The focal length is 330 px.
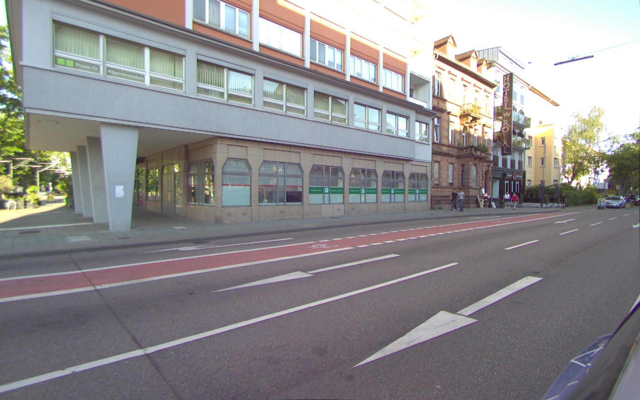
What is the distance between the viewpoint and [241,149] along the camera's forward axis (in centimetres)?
1642

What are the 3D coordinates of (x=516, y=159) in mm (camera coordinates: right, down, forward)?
(25169, -4465, 41399)

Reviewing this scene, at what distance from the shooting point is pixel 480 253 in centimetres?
849

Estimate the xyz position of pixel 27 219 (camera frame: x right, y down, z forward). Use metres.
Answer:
(-15.80, 1.22, 18.13)

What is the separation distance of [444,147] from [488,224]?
14896 millimetres

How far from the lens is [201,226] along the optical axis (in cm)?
1419

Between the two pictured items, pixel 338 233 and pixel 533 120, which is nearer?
pixel 338 233

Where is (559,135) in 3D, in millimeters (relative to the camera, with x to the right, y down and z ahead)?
(34756, -8293, 47122)

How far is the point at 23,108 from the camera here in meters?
11.1

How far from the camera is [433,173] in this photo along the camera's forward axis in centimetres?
2846

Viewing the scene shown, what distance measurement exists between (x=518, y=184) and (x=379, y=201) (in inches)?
1129

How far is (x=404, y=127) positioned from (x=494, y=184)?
789 inches

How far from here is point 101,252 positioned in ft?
30.5

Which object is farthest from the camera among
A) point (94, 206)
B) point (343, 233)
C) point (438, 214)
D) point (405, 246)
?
point (438, 214)

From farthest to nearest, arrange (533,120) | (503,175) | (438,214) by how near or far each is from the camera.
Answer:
(533,120), (503,175), (438,214)

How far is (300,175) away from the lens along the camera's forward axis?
62.2 feet

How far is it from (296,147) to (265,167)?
90.3 inches

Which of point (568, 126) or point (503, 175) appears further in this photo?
point (568, 126)

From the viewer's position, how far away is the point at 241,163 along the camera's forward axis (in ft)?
54.2

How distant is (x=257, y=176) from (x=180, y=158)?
510 centimetres

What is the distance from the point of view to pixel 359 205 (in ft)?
73.0

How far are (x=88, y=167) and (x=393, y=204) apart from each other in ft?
62.3
